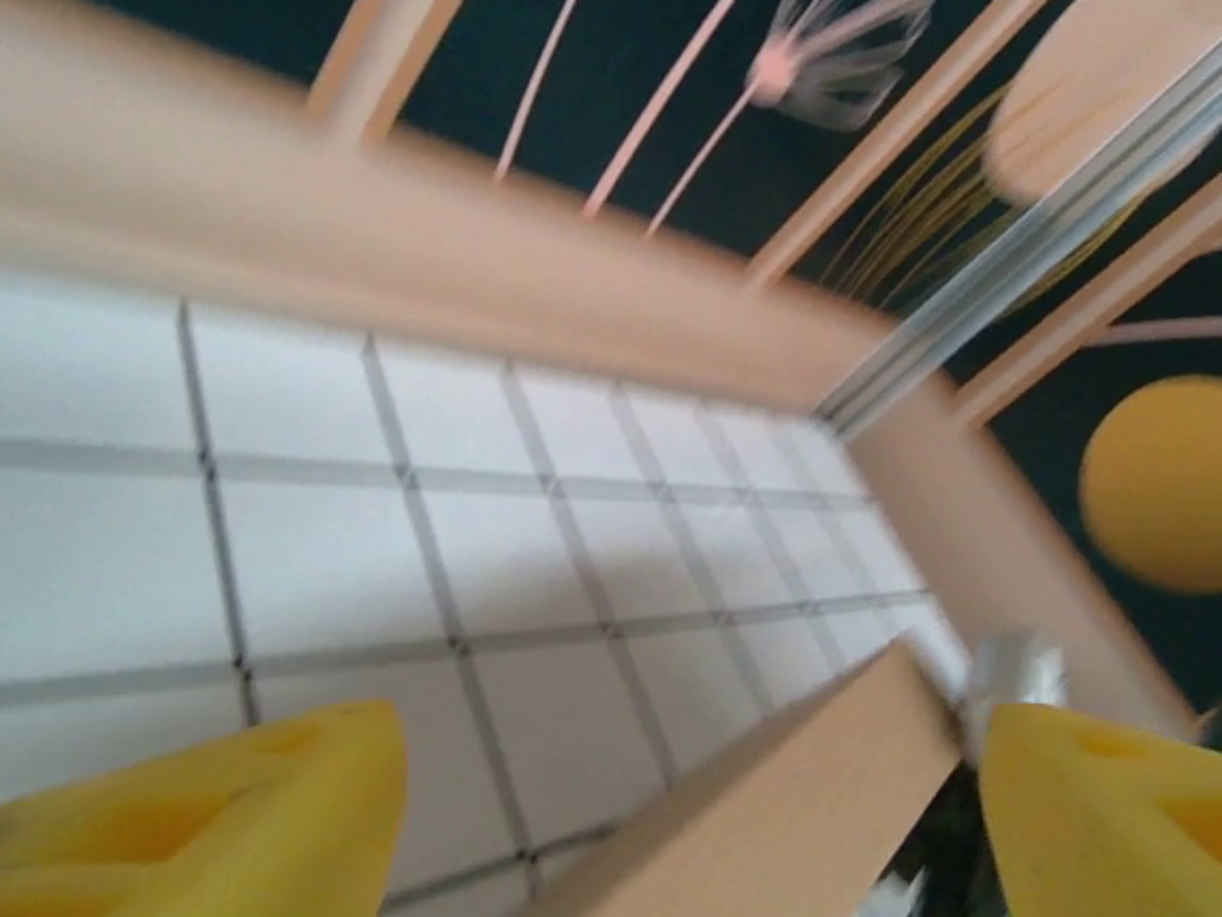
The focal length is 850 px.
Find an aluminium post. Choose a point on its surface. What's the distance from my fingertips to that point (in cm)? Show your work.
Where the fingertips would meet: at (692, 742), depth: about 9.4 cm
Aluminium post: at (1111, 154), depth: about 74.6 cm
Forward = object depth - fingertip depth = 74.6 - 9.4 = 65.2 cm
Right of the fingertips: about 38.4 cm
Down from the fingertips: about -28.3 cm
Distance = sqrt(forward^2 + right^2 + down^2) = sqrt(65.2^2 + 38.4^2 + (-28.3)^2) = 80.8 cm
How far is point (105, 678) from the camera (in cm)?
29.8
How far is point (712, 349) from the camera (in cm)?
73.7
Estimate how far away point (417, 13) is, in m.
0.40
